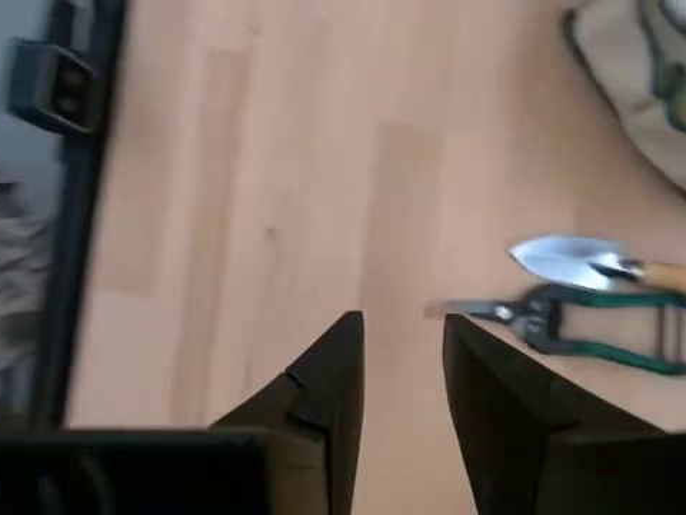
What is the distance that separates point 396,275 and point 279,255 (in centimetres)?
8.1

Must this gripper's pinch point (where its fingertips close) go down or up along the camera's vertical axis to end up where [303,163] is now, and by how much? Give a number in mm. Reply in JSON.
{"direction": "up", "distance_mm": 83}

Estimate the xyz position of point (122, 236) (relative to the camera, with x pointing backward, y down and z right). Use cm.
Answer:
(-32.7, -1.4, -15.2)

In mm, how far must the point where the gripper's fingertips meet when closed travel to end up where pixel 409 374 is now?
209

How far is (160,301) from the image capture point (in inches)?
12.65

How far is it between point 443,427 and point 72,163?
0.309 meters

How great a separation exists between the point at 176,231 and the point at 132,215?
3.4cm

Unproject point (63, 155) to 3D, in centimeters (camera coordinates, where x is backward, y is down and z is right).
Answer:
(-32.5, -7.0, -19.1)

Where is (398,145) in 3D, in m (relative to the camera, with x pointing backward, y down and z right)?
(-0.317, -0.077, 0.038)

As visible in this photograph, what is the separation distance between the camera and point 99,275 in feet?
1.069

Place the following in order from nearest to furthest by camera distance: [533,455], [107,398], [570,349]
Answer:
[533,455] < [570,349] < [107,398]

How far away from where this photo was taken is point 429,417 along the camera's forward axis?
304mm

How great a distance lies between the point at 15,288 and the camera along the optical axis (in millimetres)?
328

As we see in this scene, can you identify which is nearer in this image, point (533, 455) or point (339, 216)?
point (533, 455)

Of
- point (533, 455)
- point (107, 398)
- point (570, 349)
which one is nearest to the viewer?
point (533, 455)

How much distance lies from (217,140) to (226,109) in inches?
0.91

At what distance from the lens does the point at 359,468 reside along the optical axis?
1.001ft

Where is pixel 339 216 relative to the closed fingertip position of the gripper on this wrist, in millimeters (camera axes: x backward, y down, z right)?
(-209, -46, -18)

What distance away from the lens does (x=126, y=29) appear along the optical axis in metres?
0.337

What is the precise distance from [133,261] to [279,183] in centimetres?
11.3

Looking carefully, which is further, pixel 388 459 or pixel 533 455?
pixel 388 459

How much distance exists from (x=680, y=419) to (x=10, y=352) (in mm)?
452

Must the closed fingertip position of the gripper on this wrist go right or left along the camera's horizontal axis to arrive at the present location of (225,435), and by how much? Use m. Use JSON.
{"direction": "left", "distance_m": 0.025}

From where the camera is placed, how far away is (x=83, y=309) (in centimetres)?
32.5

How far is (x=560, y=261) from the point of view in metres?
0.304

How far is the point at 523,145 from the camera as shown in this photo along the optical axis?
0.312m
